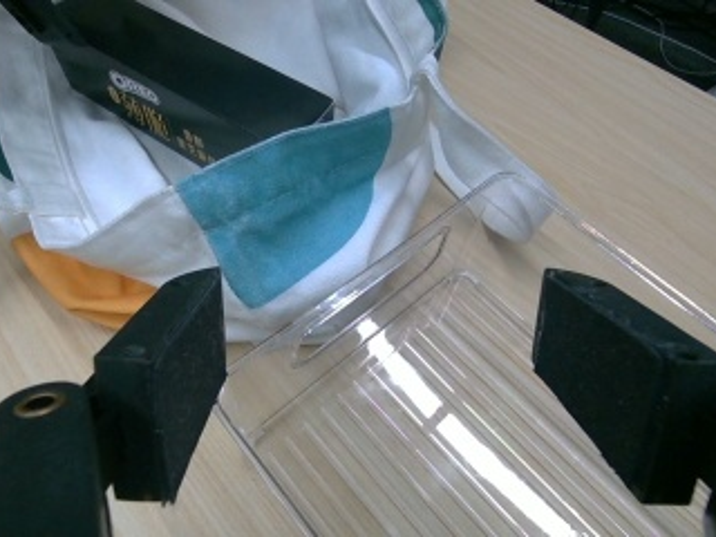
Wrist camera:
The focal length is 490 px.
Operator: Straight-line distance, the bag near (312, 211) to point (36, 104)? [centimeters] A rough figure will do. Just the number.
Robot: 21
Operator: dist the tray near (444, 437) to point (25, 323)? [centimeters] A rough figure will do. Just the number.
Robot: 21
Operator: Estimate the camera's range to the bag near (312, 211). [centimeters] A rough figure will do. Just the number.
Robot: 21
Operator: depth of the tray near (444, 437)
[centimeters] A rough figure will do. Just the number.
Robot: 22
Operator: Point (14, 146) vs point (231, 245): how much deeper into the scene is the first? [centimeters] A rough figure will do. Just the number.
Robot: 7
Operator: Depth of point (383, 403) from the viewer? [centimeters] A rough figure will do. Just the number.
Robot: 23
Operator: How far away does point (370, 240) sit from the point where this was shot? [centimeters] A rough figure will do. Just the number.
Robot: 21
